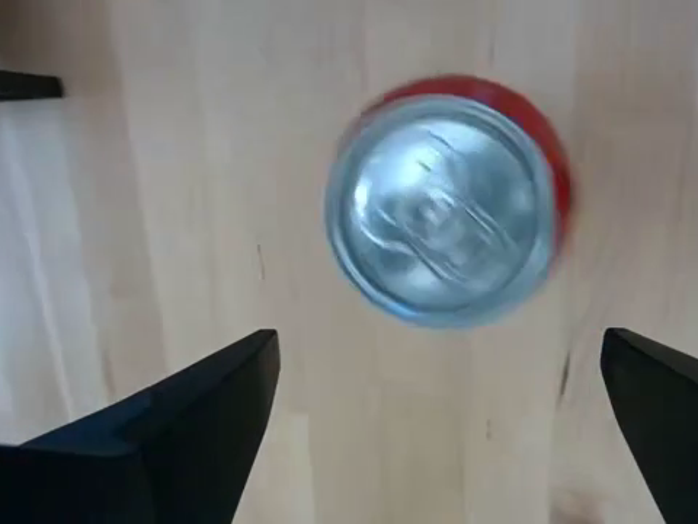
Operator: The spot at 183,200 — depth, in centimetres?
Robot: Approx. 27.1 cm
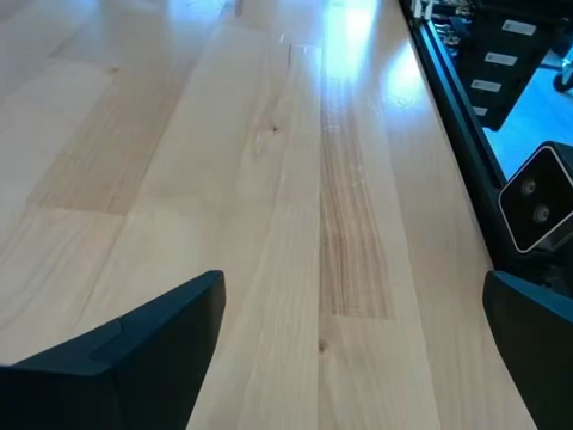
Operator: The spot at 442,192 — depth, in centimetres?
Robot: Approx. 22.8 cm
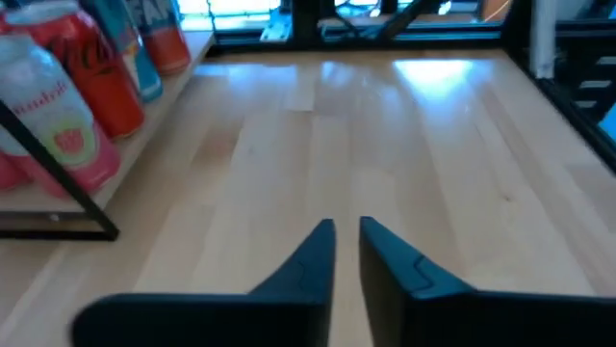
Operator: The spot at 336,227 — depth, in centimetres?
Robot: Approx. 29.7 cm
